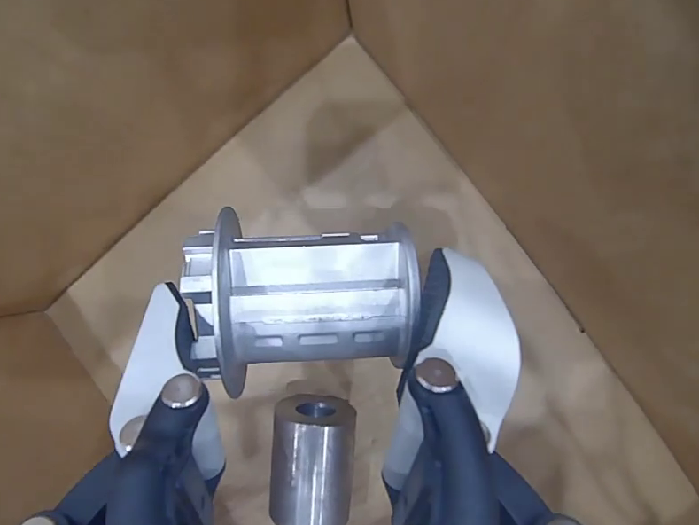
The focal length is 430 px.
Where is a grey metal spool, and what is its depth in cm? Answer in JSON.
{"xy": [316, 297], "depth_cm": 10.5}
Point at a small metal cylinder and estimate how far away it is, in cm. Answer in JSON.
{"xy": [312, 440], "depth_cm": 17.4}
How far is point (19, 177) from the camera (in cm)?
13.4
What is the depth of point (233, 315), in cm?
10.5
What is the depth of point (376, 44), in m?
0.17
